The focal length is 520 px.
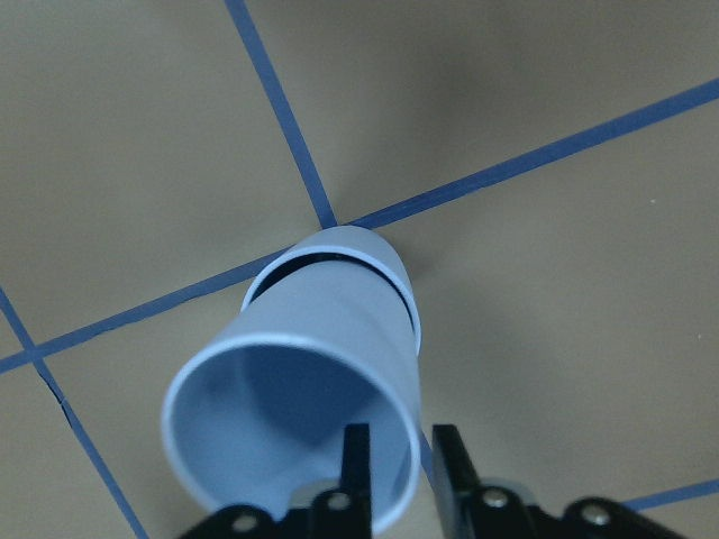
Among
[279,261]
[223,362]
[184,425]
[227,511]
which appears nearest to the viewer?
[227,511]

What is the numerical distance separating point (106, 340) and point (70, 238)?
74 mm

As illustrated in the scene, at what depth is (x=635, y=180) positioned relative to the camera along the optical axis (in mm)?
286

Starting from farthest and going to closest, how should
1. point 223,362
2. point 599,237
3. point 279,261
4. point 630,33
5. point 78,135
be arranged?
point 78,135 → point 599,237 → point 630,33 → point 279,261 → point 223,362

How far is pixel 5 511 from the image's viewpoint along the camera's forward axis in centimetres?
42.4

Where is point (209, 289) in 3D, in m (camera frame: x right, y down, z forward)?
(-0.099, 0.013, 0.340)

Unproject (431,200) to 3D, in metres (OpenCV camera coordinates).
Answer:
(0.041, -0.040, 0.304)

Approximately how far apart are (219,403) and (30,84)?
0.254 m

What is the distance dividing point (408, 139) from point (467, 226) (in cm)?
6.1

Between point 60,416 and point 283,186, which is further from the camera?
point 60,416

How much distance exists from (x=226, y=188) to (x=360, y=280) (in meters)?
0.144

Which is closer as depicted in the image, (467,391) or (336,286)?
(336,286)

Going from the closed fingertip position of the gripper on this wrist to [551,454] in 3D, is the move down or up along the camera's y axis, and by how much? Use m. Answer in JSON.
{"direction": "down", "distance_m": 0.063}

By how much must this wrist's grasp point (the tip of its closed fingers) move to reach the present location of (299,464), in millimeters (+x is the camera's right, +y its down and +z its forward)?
(-36, 17, 39)

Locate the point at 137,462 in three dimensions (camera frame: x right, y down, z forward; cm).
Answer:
(-16.7, 14.4, 38.9)

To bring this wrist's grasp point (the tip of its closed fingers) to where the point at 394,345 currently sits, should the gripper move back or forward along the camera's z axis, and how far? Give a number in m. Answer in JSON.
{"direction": "forward", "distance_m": 0.024}

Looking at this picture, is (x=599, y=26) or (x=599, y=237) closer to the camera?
(x=599, y=26)

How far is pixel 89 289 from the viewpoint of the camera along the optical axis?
0.353 m

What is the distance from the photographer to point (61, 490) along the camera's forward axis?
0.408 meters

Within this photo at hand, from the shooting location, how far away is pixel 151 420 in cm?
37.7

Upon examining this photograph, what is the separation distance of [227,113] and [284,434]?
0.191m

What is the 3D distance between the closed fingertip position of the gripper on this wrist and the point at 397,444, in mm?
23

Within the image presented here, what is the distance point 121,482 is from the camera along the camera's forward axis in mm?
397

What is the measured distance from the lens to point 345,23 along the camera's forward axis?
284 millimetres

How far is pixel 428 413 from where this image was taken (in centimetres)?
34.4

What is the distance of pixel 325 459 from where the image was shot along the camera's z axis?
7.96 inches

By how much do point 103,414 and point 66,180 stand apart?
0.171 meters
